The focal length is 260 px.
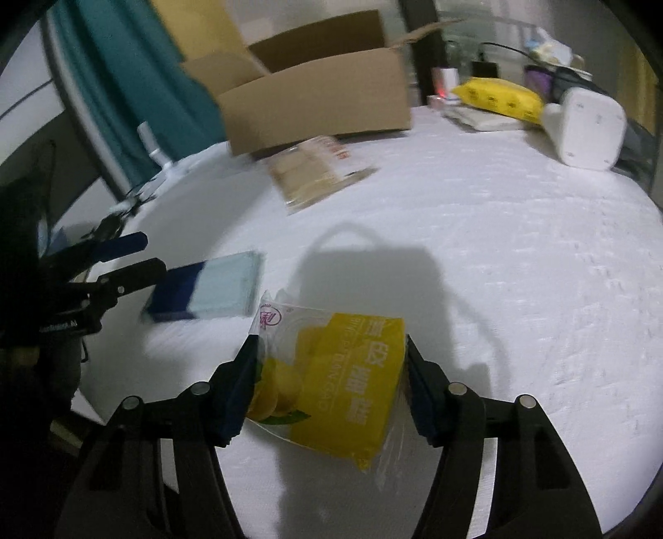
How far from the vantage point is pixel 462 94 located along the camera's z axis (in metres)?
0.269

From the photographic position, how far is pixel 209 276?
18.9 cm

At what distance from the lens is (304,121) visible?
0.993 ft

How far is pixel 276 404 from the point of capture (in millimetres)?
89

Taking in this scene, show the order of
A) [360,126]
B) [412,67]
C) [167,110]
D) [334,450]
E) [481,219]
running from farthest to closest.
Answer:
[167,110] > [412,67] > [360,126] > [481,219] > [334,450]

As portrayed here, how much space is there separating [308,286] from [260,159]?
0.297 meters

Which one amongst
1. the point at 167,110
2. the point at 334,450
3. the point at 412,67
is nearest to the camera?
the point at 334,450

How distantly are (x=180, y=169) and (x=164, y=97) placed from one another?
0.205 meters

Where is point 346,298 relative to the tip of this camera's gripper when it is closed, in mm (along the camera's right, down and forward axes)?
(10, -19, 32)

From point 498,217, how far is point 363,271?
4.64 inches

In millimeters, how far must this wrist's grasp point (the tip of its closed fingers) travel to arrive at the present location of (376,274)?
59

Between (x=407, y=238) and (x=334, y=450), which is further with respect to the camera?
(x=407, y=238)

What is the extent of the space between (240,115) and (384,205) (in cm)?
26.5

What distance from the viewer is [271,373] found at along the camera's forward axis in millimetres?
96

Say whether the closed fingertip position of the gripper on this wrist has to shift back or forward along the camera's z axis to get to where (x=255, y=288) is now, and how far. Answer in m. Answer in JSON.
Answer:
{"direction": "forward", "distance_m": 0.059}

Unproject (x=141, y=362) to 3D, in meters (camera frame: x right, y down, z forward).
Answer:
(-0.164, 0.081, 0.169)

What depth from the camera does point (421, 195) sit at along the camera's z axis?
8.21 inches

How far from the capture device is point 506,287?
0.129 m

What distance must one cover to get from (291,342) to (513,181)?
239 millimetres

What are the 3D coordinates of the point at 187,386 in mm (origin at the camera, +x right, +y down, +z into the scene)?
(-99, 81, 146)

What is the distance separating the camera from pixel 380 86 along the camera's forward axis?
0.843 ft

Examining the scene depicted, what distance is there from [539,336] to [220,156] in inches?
23.07

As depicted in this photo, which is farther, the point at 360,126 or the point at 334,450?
the point at 360,126

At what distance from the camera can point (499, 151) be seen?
226 mm

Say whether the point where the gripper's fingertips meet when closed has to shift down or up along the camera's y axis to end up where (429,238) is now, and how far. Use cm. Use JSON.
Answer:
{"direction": "up", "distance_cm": 6.0}

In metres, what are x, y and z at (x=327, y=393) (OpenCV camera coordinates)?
(0.000, 0.046, 0.088)

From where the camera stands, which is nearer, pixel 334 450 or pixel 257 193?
pixel 334 450
